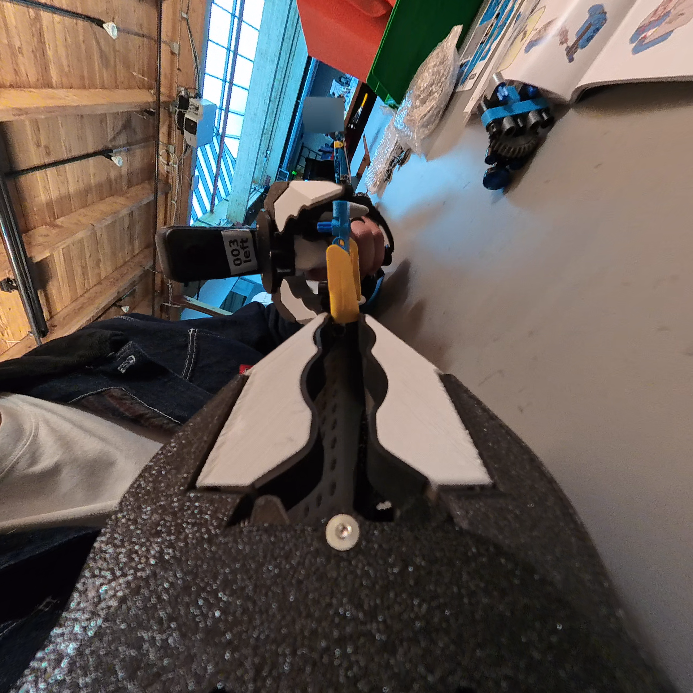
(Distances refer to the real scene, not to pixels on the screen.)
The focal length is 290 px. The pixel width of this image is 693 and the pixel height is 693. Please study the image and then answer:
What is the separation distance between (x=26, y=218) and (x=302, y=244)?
4494mm

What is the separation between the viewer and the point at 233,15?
464.9 cm

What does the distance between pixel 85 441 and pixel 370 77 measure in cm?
75.8

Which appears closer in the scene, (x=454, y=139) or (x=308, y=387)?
(x=308, y=387)

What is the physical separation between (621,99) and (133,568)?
24.2 centimetres

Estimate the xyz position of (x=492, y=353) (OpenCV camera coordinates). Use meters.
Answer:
(0.079, 0.004, 0.157)

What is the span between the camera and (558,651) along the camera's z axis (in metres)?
0.039

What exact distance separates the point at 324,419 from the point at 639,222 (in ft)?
0.933

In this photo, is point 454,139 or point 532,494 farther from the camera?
point 454,139

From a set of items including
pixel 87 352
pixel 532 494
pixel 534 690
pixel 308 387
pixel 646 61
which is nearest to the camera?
pixel 534 690

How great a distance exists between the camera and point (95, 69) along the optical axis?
3.162 metres

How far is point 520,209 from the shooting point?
0.578ft

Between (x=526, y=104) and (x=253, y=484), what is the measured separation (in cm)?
24.3

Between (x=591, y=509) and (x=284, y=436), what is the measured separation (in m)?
0.101

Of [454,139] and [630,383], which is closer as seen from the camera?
[630,383]

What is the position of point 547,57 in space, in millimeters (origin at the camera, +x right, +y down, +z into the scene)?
(113, -162, 163)

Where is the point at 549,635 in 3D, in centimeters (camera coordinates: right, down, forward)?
(2.8, 4.0, 4.0)

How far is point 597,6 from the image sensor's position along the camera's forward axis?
5.83 inches

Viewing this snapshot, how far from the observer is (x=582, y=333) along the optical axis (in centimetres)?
11.6

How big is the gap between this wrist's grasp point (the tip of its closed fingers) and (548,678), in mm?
131

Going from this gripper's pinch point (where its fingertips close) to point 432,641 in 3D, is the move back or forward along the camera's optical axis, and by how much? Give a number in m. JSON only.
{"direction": "back", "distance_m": 0.112}

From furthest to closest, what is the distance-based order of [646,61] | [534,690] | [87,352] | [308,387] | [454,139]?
1. [87,352]
2. [454,139]
3. [646,61]
4. [308,387]
5. [534,690]

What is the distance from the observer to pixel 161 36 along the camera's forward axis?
3541mm

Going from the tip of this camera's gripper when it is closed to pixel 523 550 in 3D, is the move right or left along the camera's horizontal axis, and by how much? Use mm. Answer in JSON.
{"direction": "right", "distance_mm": 33}

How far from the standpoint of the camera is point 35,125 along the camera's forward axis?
2767 millimetres

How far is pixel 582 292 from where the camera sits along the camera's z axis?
12.2 centimetres

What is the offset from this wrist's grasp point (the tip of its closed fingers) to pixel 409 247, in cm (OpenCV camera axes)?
(7.3, -9.9, 18.2)
